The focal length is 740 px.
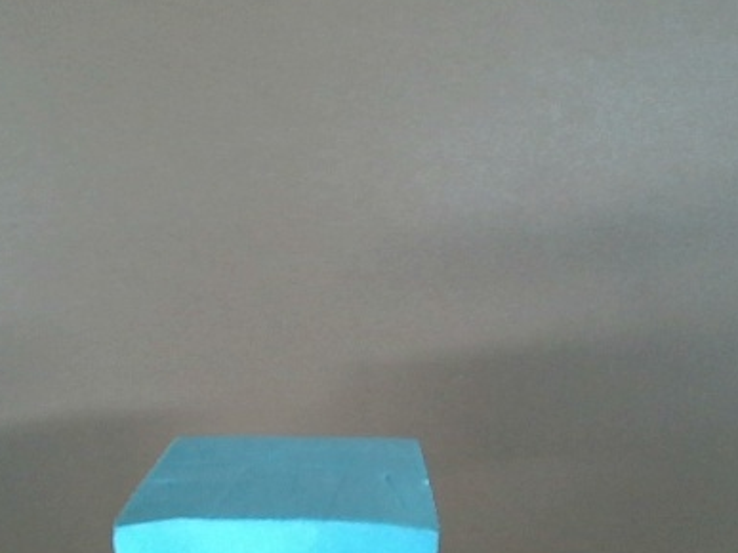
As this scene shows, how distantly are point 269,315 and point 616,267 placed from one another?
0.173 meters

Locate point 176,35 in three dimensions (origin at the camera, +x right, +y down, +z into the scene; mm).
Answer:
(-85, -105, 331)

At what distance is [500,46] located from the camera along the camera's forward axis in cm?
35.8

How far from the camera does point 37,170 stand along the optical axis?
0.322 m

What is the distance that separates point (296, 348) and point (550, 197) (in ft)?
0.465

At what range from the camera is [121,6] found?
326mm

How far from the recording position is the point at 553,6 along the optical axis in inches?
14.24

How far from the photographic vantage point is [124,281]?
331mm

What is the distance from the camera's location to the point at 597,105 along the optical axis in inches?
14.49

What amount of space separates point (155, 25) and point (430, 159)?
13.6 cm

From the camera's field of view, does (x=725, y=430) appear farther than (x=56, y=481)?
Yes

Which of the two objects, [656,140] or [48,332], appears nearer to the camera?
[48,332]

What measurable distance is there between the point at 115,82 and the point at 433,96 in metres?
0.143

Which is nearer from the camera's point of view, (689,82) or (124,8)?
(124,8)

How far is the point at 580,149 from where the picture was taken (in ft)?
1.206

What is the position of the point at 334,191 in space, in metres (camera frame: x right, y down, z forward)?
(-0.016, -0.038, 0.346)

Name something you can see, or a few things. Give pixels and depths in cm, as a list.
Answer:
- light blue block (279,523): 13.0 cm

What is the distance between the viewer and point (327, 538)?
0.429 ft
